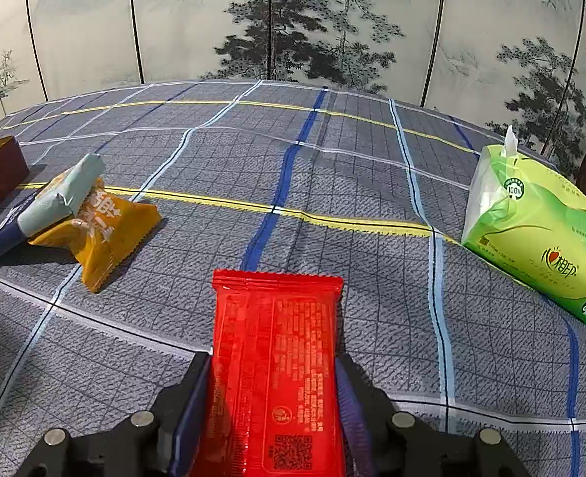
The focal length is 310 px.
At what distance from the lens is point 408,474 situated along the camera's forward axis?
5.0 cm

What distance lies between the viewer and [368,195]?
20.5 cm

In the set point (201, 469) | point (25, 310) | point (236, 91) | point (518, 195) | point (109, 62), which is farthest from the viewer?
point (109, 62)

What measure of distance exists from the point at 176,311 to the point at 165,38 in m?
1.053

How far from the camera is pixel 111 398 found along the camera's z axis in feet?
0.328

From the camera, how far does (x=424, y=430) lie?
6.4 centimetres

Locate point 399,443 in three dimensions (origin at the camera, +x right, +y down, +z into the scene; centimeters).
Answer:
(2.9, 5.1, 6.3)

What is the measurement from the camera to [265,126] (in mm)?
306

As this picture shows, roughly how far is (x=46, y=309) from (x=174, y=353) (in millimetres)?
89

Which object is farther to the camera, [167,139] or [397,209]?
[167,139]

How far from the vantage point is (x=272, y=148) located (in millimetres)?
255

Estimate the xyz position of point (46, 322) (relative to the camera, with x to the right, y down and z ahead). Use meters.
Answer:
(-0.135, 0.041, 0.122)

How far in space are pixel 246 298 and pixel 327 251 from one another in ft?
0.198

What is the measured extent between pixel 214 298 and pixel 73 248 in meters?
0.097

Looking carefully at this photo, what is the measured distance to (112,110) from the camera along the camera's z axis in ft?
1.224

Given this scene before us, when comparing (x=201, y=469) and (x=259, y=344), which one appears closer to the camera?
(x=201, y=469)

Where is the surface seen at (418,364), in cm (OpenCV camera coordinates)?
(5.9, 5.5, 12.3)

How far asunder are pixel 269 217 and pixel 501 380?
0.539ft

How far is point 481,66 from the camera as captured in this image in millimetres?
718

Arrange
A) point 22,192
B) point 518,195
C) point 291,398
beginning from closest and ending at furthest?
point 291,398, point 518,195, point 22,192

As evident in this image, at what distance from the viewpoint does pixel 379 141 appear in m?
0.300

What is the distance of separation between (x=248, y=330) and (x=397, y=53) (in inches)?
37.42

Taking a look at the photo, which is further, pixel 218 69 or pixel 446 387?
pixel 218 69
